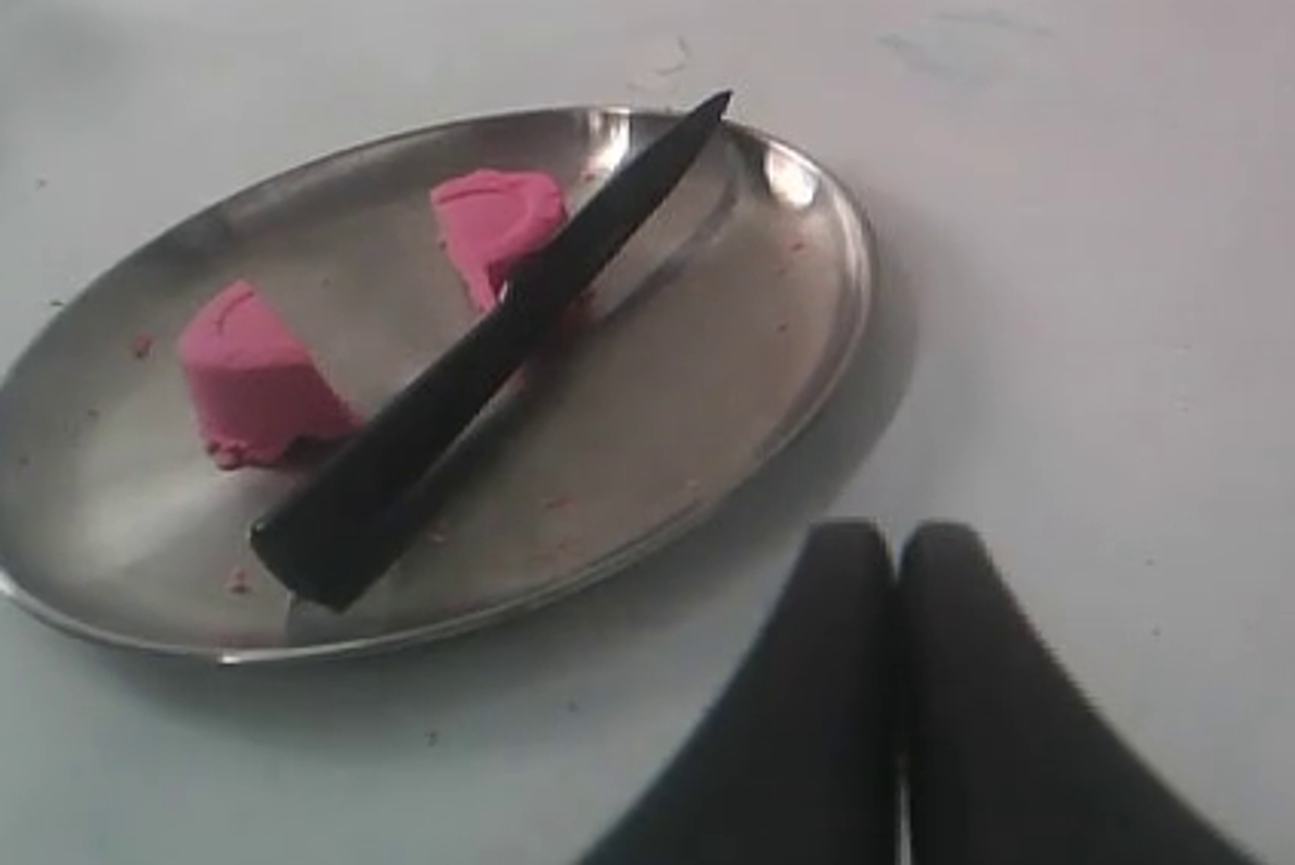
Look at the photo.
**Question:** Give me the width of the pink dough located at (264, 395), please. Give it in centimeters. Return JSON.
**Answer:** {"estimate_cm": 3.5}

**Question:** Looking at this photo, what's the depth of the plate, in centimeters? Return JSON.
**Answer:** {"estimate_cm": 43.3}

**Question:** How do the knife and the pink dough located at (264, 395) compare, which is closer to the camera? Return JSON.
**Answer:** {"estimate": "knife"}

